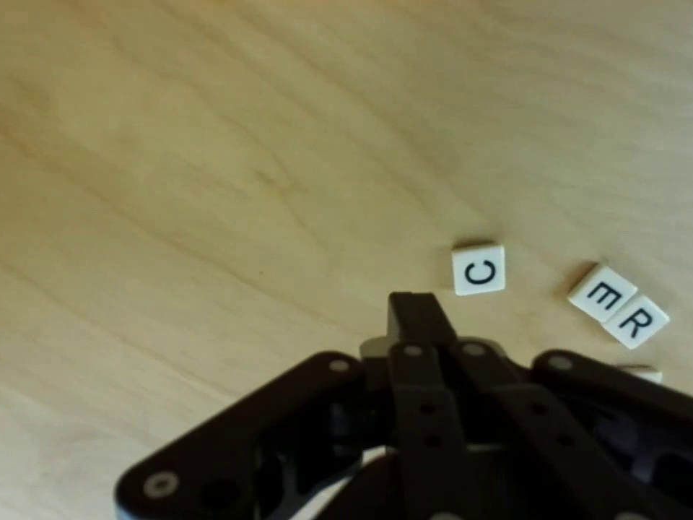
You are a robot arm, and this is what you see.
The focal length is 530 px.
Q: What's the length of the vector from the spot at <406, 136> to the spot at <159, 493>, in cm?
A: About 13.9 cm
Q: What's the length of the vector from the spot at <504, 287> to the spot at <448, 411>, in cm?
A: About 12.0 cm
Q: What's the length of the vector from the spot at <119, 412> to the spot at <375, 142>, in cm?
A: About 16.3 cm
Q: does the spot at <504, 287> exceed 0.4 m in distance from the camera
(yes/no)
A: No
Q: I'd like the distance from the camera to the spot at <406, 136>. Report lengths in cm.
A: About 18.4 cm
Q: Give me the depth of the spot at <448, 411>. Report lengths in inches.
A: About 3.9 in
